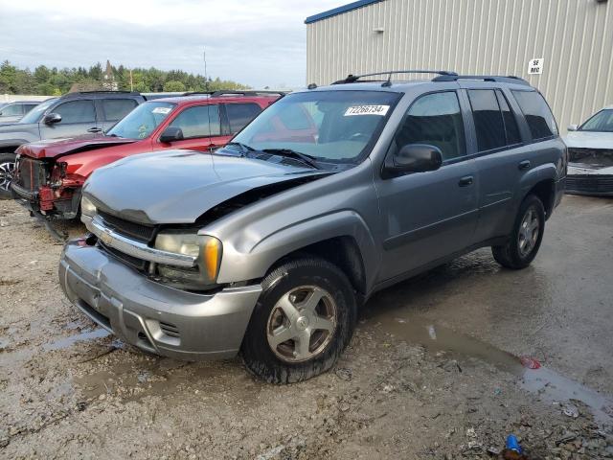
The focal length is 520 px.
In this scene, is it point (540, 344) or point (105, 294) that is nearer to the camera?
point (105, 294)

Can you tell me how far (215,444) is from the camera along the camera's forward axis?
2.60 m

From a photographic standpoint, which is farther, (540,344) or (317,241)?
(540,344)

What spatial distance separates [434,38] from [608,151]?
776 centimetres

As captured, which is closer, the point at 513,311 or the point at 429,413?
the point at 429,413

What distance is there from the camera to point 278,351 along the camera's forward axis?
9.94 feet

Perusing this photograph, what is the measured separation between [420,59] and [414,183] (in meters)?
13.5

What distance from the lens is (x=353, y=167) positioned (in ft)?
10.9

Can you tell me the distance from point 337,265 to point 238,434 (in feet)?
3.90

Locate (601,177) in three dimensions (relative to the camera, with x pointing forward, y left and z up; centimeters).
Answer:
(899, -515, 91)

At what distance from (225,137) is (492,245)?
415 cm

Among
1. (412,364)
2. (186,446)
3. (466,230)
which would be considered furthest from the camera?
(466,230)

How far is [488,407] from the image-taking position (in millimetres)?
2938

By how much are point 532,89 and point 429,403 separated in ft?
12.2

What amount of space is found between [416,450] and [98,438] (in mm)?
1610

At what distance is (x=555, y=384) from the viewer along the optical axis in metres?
3.20

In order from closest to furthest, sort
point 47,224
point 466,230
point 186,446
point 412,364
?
point 186,446, point 412,364, point 466,230, point 47,224

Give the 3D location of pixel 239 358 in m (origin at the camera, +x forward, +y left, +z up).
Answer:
(3.43, 0.44, -0.86)

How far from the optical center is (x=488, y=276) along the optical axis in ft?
17.0

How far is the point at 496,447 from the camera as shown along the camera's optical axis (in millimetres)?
2596

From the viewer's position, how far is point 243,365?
119 inches

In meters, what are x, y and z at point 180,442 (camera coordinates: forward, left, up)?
(2.61, 0.64, -1.07)

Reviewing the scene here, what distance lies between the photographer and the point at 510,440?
102 inches
